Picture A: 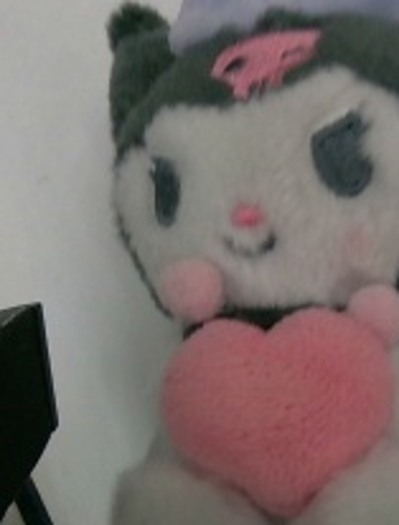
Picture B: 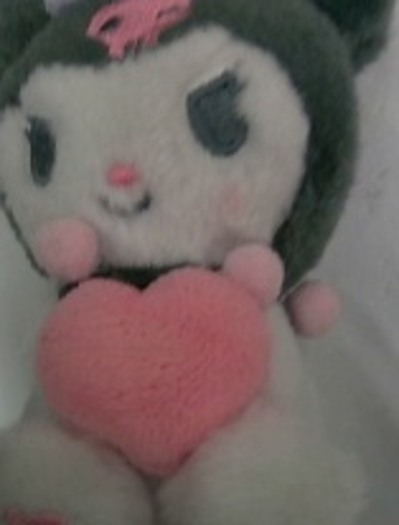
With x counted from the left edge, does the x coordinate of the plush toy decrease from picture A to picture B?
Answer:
Yes
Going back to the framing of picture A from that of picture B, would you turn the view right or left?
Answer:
Left
